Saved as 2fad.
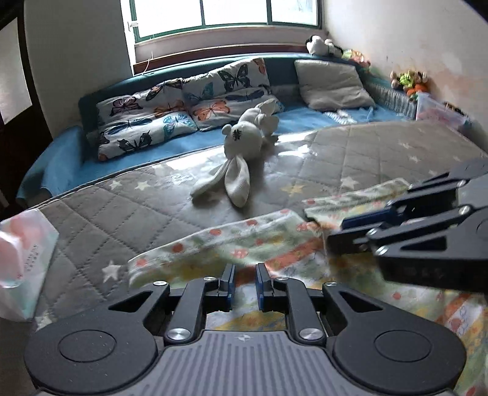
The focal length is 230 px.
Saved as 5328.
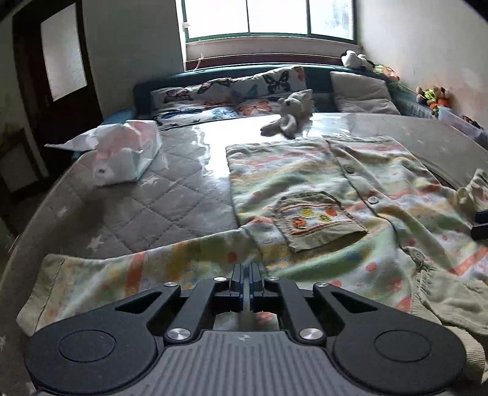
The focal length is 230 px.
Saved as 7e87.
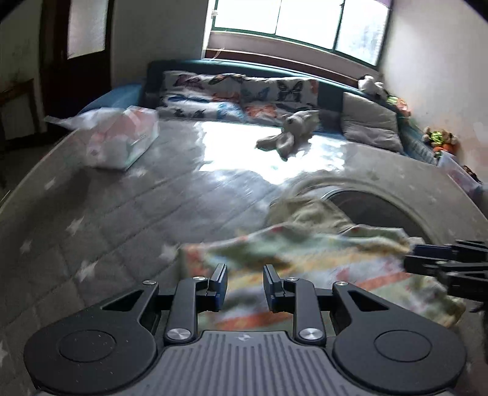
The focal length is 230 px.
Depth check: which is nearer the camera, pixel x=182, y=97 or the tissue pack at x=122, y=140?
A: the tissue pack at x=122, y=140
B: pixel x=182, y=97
A
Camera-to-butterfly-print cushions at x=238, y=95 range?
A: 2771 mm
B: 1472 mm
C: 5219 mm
B
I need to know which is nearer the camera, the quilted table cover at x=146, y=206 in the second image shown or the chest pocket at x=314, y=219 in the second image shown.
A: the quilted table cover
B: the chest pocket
B
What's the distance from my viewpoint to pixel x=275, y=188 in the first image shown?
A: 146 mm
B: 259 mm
B
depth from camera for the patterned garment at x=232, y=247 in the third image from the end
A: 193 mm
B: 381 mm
A
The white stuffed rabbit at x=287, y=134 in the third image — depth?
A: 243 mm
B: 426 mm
B
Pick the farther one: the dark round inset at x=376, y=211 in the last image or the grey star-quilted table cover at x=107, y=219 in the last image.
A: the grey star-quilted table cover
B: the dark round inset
B
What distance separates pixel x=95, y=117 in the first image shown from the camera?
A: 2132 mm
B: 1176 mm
B
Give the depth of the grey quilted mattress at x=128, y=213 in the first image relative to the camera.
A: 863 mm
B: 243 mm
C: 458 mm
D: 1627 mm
B
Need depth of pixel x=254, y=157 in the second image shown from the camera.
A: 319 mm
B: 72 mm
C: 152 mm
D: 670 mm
A
